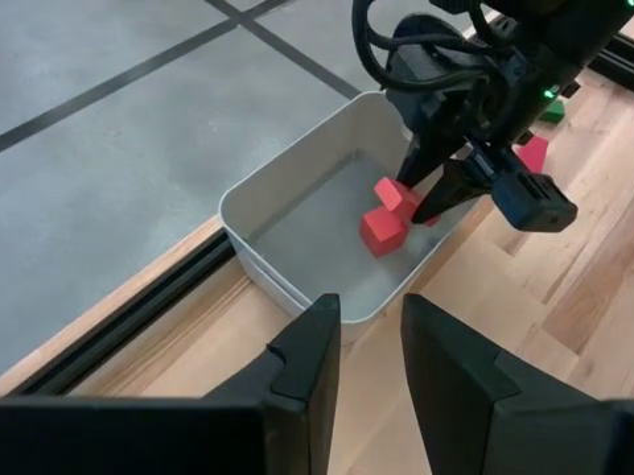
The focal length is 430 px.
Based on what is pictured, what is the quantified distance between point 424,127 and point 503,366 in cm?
24.1

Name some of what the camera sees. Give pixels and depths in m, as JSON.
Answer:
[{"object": "red block", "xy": [386, 227], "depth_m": 0.359}]

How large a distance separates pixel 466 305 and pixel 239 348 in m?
0.192

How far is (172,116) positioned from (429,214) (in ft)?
5.099

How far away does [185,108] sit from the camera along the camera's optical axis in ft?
5.610

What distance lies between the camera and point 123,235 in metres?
1.401

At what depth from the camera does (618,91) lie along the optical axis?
20.55 inches

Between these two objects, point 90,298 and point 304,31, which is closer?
point 90,298

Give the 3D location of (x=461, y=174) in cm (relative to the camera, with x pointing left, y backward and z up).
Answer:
(-10.2, -29.6, 4.4)

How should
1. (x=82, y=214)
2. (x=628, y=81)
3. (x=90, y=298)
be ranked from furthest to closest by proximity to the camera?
(x=82, y=214) > (x=90, y=298) > (x=628, y=81)

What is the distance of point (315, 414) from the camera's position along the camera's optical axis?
2.43 inches

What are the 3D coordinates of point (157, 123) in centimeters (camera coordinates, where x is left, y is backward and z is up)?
(60.5, -166.4, 43.6)

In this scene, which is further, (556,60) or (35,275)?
(35,275)

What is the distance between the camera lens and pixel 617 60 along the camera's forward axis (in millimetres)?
535

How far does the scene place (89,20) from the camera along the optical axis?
1974 millimetres

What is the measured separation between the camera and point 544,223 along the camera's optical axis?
9.65 inches

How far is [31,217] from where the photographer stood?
142.7 cm

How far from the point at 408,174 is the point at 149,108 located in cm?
161.1
